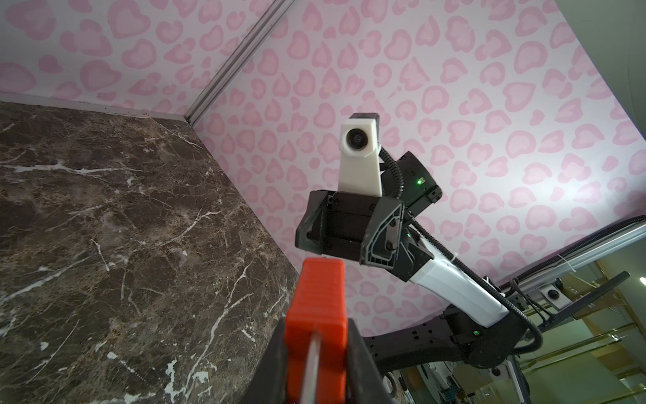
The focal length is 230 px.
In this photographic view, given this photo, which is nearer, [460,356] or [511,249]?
[460,356]

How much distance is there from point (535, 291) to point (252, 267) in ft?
2.670

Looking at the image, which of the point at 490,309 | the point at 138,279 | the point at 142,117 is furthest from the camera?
the point at 142,117

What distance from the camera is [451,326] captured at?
409mm

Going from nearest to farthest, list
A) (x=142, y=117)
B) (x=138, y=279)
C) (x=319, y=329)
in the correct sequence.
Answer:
(x=319, y=329) → (x=138, y=279) → (x=142, y=117)

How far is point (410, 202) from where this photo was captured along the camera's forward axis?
30.2 cm

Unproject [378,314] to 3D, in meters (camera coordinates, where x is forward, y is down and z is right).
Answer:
(0.820, 0.381, 0.231)

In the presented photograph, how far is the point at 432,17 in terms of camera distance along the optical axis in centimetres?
59.1

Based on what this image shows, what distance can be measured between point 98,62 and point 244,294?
21.23 inches

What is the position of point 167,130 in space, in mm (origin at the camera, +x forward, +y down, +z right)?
(630, -185, -408)

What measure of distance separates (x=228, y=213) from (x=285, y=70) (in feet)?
1.449

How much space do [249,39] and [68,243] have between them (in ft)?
2.082

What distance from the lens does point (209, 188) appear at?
0.635m

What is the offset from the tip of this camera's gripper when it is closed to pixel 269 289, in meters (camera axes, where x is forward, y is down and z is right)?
(0.510, 0.168, -0.118)

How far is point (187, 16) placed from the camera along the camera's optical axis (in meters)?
0.501

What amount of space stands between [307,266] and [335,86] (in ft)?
2.219

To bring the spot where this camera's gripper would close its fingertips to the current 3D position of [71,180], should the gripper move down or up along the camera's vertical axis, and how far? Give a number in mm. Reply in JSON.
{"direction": "up", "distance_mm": 83}

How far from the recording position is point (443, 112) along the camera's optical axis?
2.091ft

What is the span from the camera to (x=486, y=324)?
1.164 feet

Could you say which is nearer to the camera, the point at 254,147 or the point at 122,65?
the point at 122,65

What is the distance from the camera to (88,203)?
0.376m

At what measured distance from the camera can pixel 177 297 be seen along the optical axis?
0.407 metres

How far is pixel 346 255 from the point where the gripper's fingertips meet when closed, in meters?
0.161

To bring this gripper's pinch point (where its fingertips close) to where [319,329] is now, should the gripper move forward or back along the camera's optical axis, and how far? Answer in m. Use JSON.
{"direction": "back", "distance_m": 0.020}

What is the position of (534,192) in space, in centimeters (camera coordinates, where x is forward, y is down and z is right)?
(63.3, -2.6, 61.8)

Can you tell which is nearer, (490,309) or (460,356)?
(490,309)

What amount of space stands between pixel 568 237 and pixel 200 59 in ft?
3.708
